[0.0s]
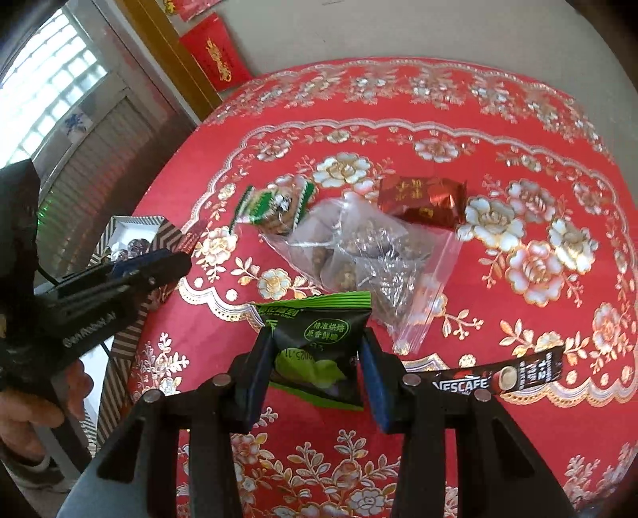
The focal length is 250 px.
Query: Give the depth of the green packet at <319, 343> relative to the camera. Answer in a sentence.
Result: Its depth is about 10.4 cm.
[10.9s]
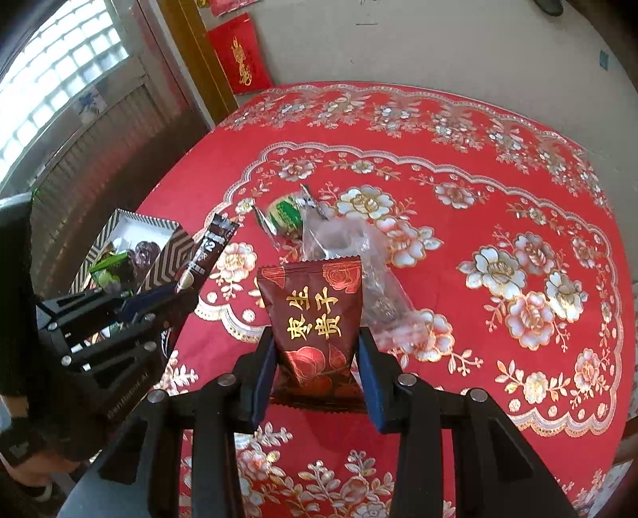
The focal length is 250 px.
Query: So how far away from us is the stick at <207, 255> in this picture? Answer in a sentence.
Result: I'd estimate 16.8 cm.
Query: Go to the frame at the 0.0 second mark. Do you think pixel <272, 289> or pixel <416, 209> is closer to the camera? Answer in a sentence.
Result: I'd say pixel <416, 209>.
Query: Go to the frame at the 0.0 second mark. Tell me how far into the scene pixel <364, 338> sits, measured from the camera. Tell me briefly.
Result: Close to 10.8 cm.
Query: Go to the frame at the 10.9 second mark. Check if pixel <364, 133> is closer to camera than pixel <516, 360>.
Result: No
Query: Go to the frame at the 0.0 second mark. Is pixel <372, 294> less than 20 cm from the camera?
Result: Yes
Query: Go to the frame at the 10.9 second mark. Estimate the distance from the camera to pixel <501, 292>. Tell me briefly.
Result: 17.8 cm, roughly.
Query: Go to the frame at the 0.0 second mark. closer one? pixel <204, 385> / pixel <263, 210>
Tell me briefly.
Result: Pixel <204, 385>, by the look of it.
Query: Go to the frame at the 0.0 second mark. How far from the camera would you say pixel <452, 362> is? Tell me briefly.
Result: Close to 13.9 cm.
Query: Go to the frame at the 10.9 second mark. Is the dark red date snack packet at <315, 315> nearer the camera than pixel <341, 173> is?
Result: Yes
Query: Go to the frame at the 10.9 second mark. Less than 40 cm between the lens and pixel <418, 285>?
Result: Yes
